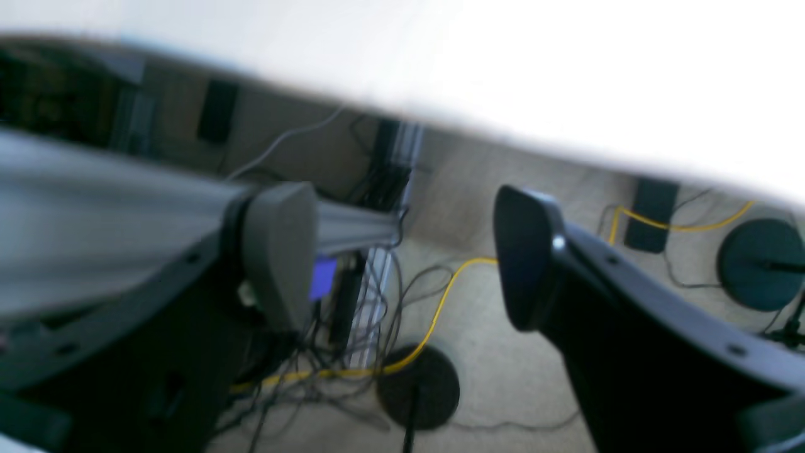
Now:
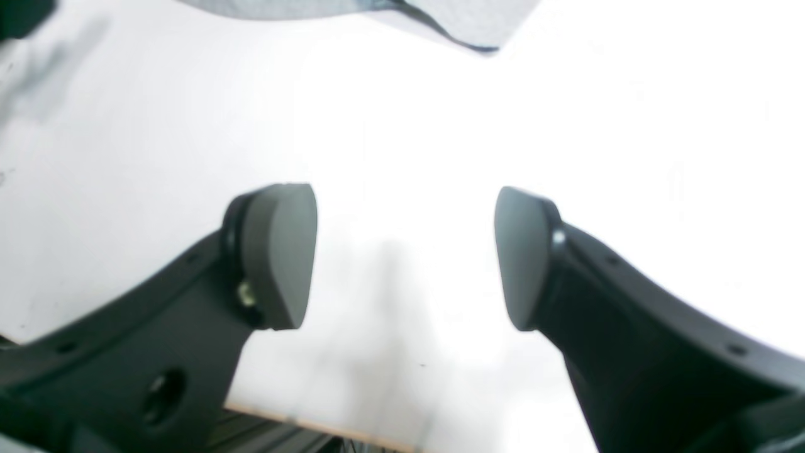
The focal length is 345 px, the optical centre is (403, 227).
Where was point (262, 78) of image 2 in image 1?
out of view
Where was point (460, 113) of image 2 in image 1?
out of view
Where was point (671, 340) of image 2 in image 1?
on the gripper
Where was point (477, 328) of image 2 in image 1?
[559, 24]
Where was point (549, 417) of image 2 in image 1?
[626, 122]
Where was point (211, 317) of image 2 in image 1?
on the gripper
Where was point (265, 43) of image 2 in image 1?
out of view
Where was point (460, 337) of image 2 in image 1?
[537, 34]
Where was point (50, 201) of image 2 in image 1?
out of view
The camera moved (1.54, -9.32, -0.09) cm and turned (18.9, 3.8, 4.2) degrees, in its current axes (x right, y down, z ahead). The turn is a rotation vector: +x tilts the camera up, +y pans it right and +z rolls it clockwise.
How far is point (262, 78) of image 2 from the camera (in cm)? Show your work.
In image 1: out of view, so can't triangulate
Estimated depth: about 22.0 cm
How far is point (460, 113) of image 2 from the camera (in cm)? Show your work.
In image 1: out of view, so can't triangulate
Estimated depth: about 20.6 cm
